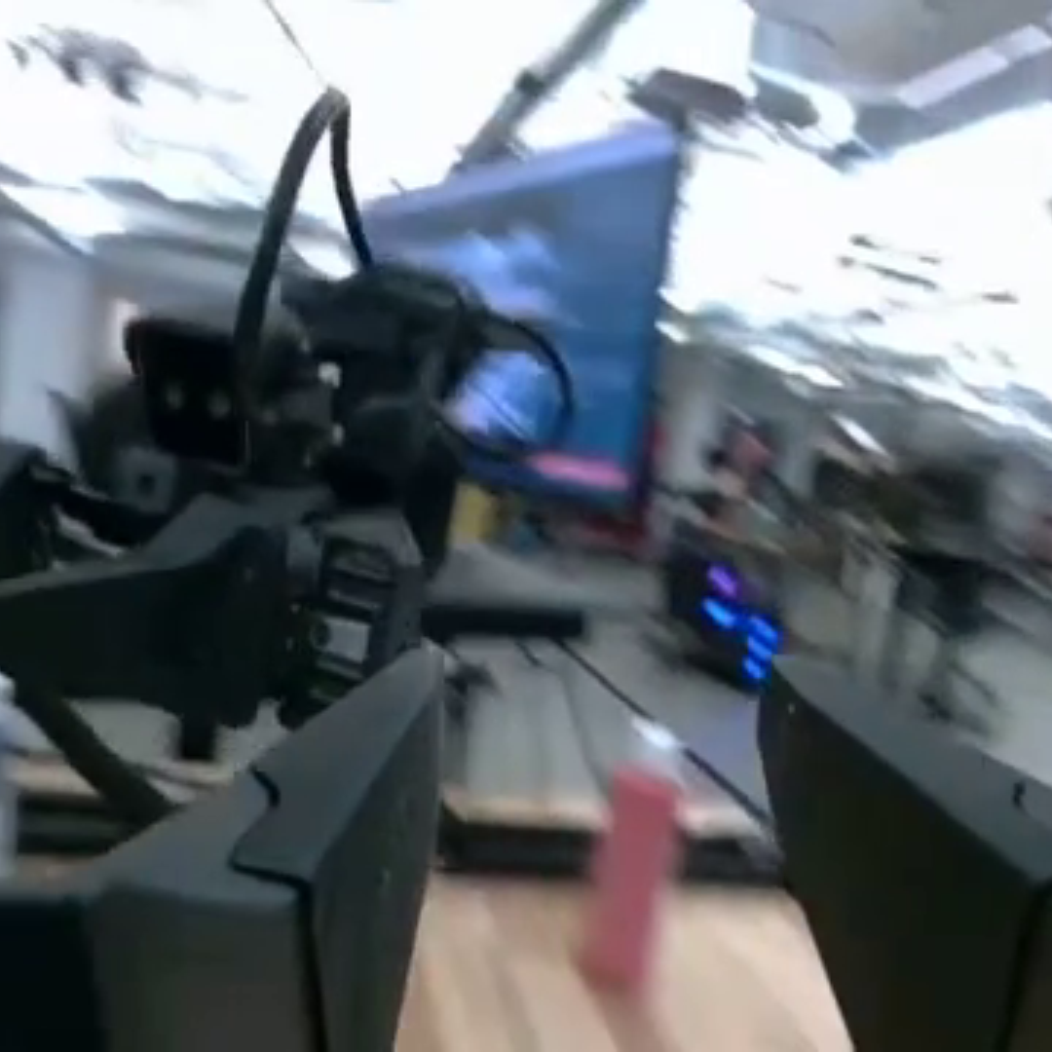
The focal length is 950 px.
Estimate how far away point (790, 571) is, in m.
5.45
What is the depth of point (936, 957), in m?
0.07
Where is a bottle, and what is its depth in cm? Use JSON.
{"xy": [641, 845], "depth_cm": 60.1}
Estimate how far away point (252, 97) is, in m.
4.69
